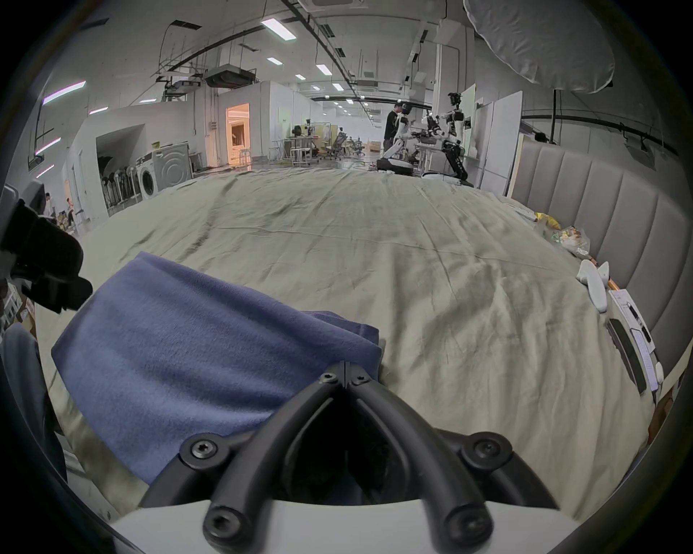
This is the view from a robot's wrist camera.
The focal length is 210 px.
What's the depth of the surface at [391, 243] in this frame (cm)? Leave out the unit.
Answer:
27.8
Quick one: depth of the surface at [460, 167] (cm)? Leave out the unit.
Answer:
218.4
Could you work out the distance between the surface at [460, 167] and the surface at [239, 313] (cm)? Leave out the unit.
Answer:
297.1
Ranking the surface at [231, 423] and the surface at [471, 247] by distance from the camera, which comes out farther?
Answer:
surface at [471, 247]
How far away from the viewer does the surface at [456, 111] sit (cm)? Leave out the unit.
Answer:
170.0
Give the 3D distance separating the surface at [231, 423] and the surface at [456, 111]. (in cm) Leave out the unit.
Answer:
298.5
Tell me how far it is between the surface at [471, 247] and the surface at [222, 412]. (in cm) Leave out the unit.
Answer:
36.8
